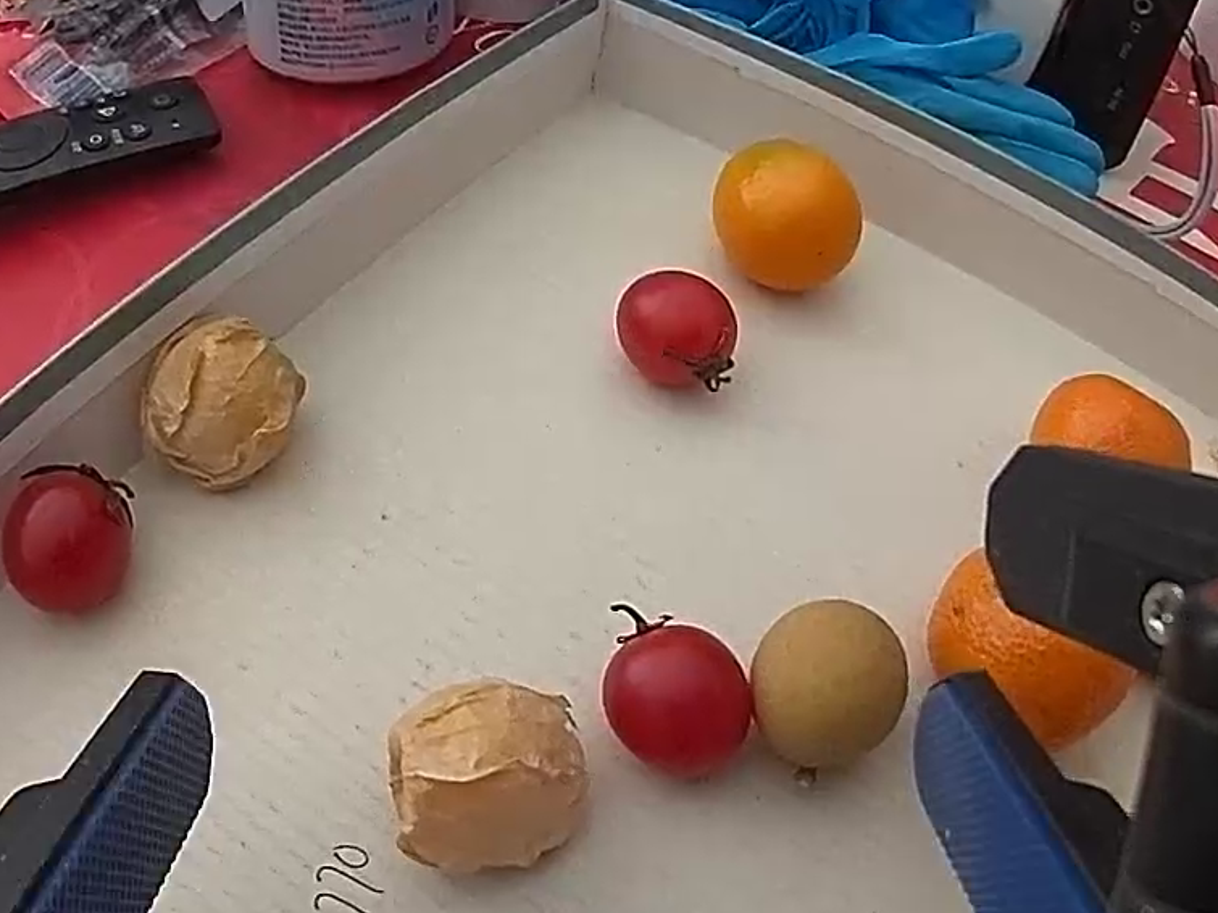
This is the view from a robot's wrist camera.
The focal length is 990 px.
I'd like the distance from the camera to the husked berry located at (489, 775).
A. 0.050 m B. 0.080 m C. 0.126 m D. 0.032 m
C
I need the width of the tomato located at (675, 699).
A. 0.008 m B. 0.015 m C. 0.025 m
C
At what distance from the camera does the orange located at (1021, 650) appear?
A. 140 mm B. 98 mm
A
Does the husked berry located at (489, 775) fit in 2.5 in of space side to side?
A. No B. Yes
B
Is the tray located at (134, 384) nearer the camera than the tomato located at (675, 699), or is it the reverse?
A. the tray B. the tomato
B
